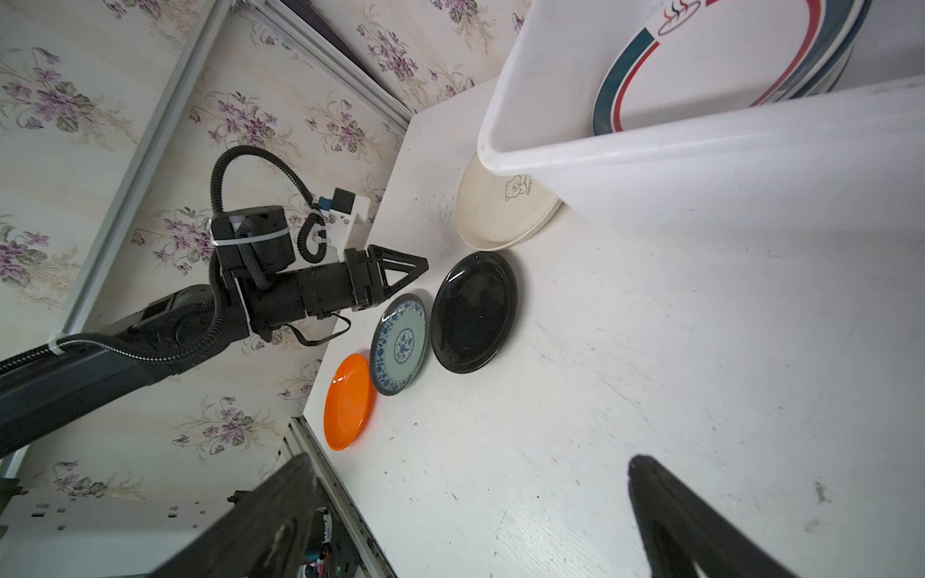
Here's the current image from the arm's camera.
What forward advance puts the fingertips level with the black plate @ (473,311)? Reply in plain English. -> Roughly 12.1 inches ahead of the tips.
How far is the pale plate @ (506,207) from my fingertips? Reply in plain English. -> Close to 15.4 inches.
Find the left/right offset of the black plate @ (473,311) relative to the tips of the gripper. Reply in plain English. -> Around 0.5 inches right.
